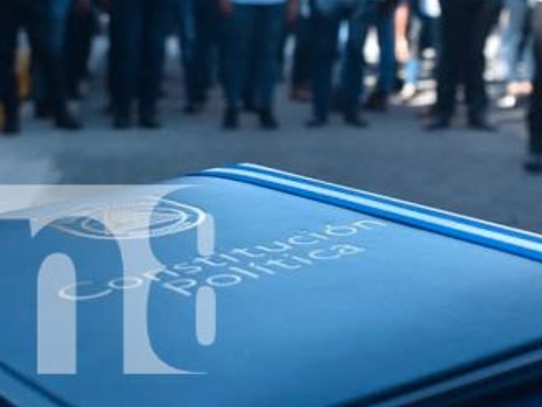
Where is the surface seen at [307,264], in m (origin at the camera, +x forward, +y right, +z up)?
(1.63, 0.04, -0.07)

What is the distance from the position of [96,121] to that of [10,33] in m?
1.17

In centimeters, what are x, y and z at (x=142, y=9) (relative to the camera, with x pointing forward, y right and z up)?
(870, -85, 128)

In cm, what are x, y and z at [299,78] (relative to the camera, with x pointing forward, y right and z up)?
(1142, 24, 108)

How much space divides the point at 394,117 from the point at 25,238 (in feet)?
28.7

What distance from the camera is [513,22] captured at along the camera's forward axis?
36.5 ft

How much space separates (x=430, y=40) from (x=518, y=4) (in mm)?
3187

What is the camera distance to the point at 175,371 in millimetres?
1308

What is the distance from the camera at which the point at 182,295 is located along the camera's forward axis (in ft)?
4.94

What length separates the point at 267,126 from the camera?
367 inches

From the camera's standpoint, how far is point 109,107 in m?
9.69

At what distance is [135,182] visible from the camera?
22.4ft

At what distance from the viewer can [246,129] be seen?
9292 millimetres

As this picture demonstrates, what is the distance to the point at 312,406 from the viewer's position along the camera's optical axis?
1.26m

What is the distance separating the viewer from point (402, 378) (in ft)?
4.36

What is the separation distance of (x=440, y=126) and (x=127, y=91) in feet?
7.48

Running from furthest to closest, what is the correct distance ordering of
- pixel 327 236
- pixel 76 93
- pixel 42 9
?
pixel 76 93, pixel 42 9, pixel 327 236

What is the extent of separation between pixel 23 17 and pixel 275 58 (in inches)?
73.9

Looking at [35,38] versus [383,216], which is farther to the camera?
[35,38]

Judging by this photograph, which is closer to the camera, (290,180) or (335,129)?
(290,180)

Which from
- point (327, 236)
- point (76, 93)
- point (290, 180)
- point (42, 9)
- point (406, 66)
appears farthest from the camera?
point (406, 66)

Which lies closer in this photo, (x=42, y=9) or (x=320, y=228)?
(x=320, y=228)

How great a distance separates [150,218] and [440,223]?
408 millimetres
